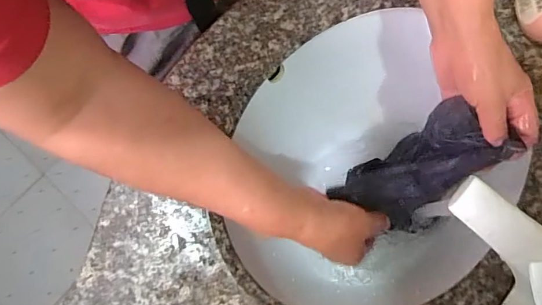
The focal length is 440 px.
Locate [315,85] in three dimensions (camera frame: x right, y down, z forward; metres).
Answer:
(0.056, -0.084, 0.535)

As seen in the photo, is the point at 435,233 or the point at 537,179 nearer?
the point at 537,179

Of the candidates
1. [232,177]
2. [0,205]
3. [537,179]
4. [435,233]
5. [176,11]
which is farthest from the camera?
[0,205]

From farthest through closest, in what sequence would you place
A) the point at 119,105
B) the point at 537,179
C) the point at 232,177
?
the point at 537,179, the point at 232,177, the point at 119,105

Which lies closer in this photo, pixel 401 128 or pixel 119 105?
pixel 119 105

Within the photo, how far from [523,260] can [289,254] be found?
0.808ft

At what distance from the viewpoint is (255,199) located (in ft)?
1.184

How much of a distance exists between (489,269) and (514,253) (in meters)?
0.048

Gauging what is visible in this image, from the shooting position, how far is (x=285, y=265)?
0.504 metres

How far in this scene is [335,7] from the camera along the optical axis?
46.8cm

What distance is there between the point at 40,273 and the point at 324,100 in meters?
0.960

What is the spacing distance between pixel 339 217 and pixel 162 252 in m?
0.168

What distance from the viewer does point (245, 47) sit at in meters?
0.464

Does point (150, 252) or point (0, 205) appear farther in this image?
point (0, 205)

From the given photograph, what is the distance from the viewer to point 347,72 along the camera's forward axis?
1.746 ft

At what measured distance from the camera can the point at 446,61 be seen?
38.7 centimetres

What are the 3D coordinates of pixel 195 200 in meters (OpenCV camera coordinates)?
(-0.061, 0.038, 0.361)

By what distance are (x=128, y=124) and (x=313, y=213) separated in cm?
17.4

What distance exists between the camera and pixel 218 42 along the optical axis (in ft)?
1.533

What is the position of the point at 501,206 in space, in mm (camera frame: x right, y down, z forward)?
(191, 44, 359)

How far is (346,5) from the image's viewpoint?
18.41 inches

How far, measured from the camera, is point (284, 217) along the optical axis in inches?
14.80

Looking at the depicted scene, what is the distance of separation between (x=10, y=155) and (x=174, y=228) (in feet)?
3.341
